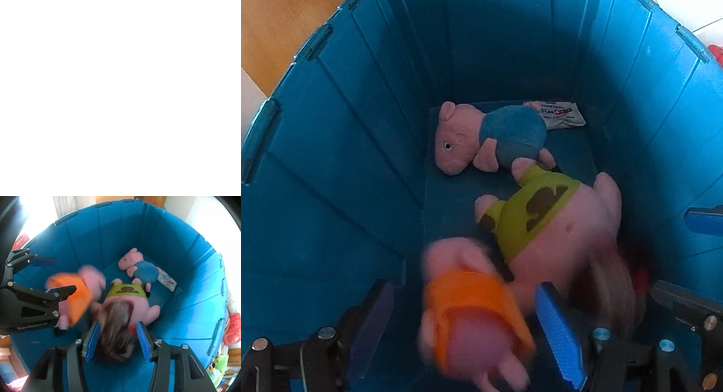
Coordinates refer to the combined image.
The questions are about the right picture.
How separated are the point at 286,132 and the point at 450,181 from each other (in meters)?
0.306

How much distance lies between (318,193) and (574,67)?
484 millimetres

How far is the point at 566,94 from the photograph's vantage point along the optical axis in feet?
1.581

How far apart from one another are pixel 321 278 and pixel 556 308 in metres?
0.160

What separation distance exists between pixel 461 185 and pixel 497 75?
23.2 cm

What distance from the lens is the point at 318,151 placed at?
0.530ft

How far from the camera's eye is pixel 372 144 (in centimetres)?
25.0

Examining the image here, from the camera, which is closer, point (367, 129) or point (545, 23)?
point (367, 129)

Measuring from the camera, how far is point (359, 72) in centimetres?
22.5

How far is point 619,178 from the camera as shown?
35.7 cm

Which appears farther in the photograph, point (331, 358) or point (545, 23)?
point (545, 23)

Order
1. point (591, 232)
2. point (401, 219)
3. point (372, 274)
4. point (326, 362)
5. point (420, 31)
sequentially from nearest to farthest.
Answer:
point (326, 362)
point (372, 274)
point (591, 232)
point (401, 219)
point (420, 31)

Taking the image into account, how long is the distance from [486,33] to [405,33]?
0.451 ft

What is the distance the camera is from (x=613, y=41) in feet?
0.990

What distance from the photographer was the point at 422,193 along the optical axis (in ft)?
1.321

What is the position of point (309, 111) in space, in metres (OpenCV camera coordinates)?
(-0.133, -0.071, 0.151)

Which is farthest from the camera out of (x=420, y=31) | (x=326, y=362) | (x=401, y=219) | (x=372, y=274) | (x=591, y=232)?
(x=420, y=31)

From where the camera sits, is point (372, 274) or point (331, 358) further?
point (372, 274)

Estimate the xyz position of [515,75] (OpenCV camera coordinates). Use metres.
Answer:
(0.069, -0.240, 0.448)

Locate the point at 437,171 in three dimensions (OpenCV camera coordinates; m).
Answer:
(-0.079, -0.044, 0.430)

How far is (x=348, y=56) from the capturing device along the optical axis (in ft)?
0.666

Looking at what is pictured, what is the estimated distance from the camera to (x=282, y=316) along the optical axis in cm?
10.1

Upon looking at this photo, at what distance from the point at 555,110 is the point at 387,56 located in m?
0.332
